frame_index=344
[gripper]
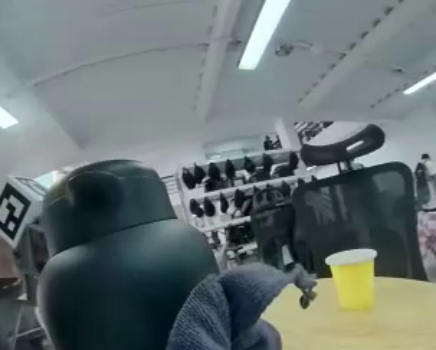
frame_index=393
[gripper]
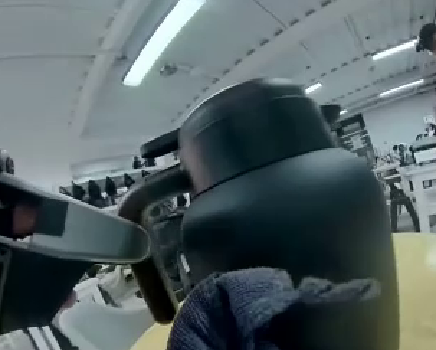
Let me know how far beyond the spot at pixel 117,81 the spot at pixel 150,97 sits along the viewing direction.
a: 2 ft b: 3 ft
a

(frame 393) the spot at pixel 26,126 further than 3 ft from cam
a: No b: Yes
b

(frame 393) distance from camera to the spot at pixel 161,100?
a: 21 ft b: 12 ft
b

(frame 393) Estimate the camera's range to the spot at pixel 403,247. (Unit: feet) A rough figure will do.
1 ft

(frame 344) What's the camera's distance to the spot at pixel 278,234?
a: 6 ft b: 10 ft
a

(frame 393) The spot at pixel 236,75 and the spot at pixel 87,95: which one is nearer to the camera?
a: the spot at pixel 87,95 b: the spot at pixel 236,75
a

